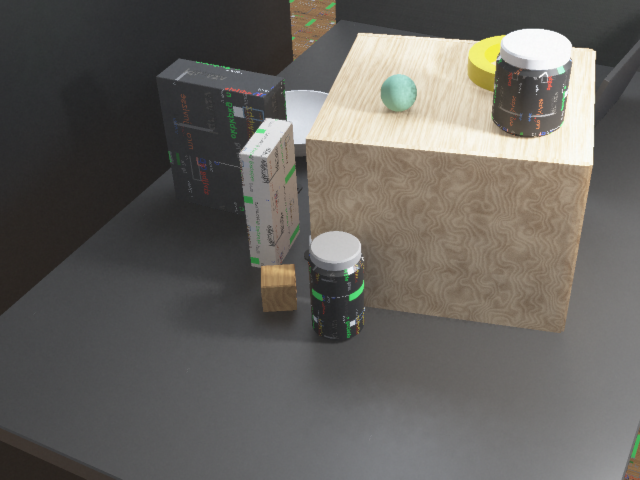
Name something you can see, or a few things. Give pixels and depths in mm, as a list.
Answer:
- cube (278,288): 1114 mm

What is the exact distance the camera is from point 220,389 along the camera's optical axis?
3.399 feet

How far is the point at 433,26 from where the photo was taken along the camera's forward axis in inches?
68.88

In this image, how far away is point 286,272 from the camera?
3.713 ft

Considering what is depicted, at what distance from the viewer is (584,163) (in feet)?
3.097

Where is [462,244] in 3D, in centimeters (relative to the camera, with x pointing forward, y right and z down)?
(104.2, 16.6, 0.5)

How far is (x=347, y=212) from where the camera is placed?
105.6 cm

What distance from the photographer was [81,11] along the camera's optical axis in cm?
133.5

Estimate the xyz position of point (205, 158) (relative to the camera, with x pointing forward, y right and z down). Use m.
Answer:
(1.272, -0.163, -0.116)

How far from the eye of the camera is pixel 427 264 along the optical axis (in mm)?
1073

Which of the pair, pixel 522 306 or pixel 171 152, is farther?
pixel 171 152

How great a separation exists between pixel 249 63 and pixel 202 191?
578 mm

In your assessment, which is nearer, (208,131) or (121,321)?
(121,321)

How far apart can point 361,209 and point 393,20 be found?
844mm

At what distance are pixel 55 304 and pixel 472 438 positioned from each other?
56.4 centimetres

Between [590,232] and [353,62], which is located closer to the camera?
[353,62]

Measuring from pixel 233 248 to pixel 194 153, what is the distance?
150mm

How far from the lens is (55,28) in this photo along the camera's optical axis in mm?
1296
